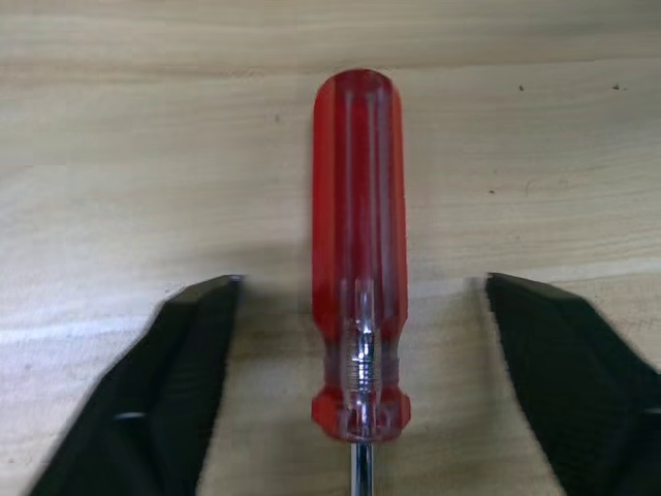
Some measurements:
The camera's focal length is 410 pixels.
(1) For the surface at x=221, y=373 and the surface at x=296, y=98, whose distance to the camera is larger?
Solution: surface at x=296, y=98
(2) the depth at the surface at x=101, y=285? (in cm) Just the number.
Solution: 10.6
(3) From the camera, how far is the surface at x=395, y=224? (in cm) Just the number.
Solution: 9.6
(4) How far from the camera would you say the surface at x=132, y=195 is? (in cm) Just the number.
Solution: 11.1
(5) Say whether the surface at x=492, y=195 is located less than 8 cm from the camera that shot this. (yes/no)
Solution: No
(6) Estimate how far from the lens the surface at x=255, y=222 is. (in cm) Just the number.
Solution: 11.1
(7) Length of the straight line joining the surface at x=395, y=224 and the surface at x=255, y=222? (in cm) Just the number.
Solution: 3.8
